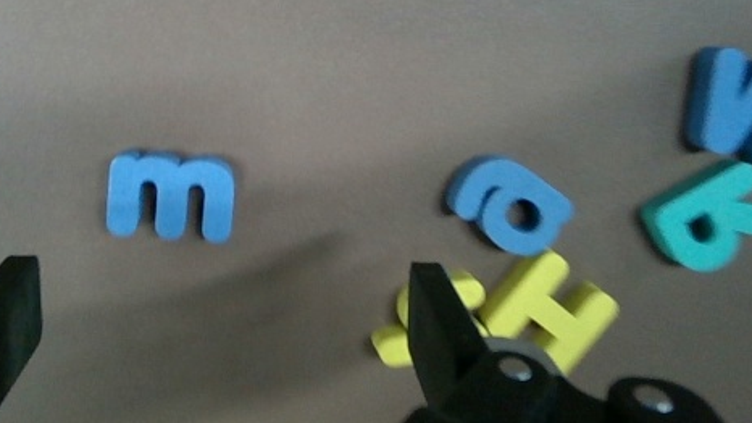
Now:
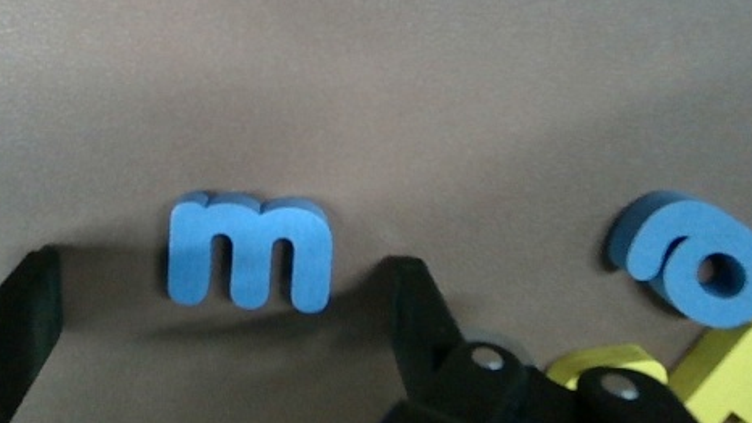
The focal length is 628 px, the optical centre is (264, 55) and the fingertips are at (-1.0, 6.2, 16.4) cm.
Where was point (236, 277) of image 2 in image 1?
[159, 215]
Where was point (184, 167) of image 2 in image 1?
[122, 129]
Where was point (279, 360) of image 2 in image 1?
[193, 281]
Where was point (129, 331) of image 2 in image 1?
[76, 258]
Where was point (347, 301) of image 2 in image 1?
[245, 234]
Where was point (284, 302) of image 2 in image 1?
[197, 234]
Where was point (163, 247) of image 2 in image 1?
[104, 191]
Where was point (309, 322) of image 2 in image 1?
[215, 250]
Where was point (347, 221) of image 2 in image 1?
[247, 174]
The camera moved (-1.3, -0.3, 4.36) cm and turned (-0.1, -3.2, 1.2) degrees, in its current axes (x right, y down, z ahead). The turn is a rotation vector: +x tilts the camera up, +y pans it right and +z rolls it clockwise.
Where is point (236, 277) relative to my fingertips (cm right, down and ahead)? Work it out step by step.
Match in image 1: (159, 215)
Lens distortion: small
Corrected for the turn = (159, 215) rotated by (0.1, 3.2, -1.2) degrees = (198, 214)
Parallax in y = 214 - 277 = -63 px
Pixels from centre = 214 - 55 = 159 px
Depth = (focal length * move down - pixels from centre * move ahead) / parallax = (628 * (-0.3) - 159 * 4.36) / (-63) = (-188.4 - 693.24) / (-63) = -881.64 / (-63) = 14.0 cm
Right of the camera = (x - centre x) * depth / focal length = (236 - 264) * 14.0 / 628 = -0.6 cm
Down from the camera = (y - centre y) * depth / focal length = (277 - 55) * 14.0 / 628 = 4.9 cm
Offset = (right, down, depth) - fingertips = (-0.6, 4.9, 14.0) - (-1.0, 6.2, 16.4) = (0.4, -1.3, -2.4) cm
If I closed now, would that point be between the fingertips? maybe
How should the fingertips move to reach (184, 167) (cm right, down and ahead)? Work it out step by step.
Match in image 1: (122, 129)
Lens distortion: small
Corrected for the turn = (122, 129) rotated by (0.1, 3.2, -1.2) degrees = (160, 130)
Parallax in y = 130 - 167 = -37 px
Pixels from centre = 130 - 55 = 75 px
Depth = (focal length * move down - pixels from centre * move ahead) / parallax = (628 * (-0.3) - 75 * 4.36) / (-37) = (-188.4 - 327) / (-37) = -515.4 / (-37) = 13.9 cm
Right of the camera = (x - centre x) * depth / focal length = (184 - 264) * 13.9 / 628 = -1.8 cm
Down from the camera = (y - centre y) * depth / focal length = (167 - 55) * 13.9 / 628 = 2.5 cm
Offset = (right, down, depth) - fingertips = (-1.8, 2.5, 13.9) - (-1.0, 6.2, 16.4) = (-0.8, -3.7, -2.5) cm
If I closed now, would that point be between the fingertips? no
